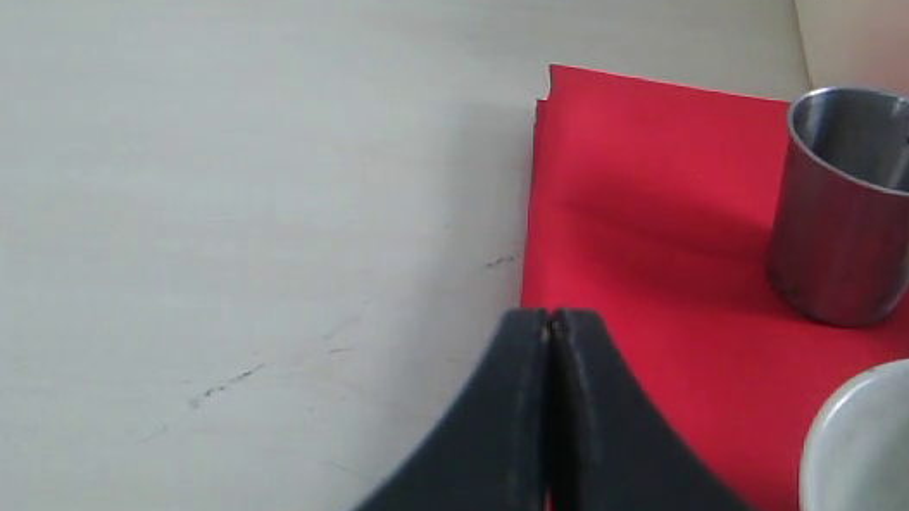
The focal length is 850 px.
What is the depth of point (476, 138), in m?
0.461
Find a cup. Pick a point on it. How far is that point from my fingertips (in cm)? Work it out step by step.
Where the fingertips would meet: at (560, 371), depth ≈ 12.0 cm
Cup: at (871, 201), depth ≈ 31.5 cm
Ahead = object depth − fingertip depth = 31.5 − 12.0 = 19.5 cm
Right of the fingertips ≈ 11.8 cm
Down from the fingertips ≈ -1.1 cm
Distance = √(ahead² + right² + down²) = √(19.5² + 11.8² + (-1.1)²) = 22.8 cm
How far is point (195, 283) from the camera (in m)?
0.360
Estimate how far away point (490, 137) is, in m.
0.463
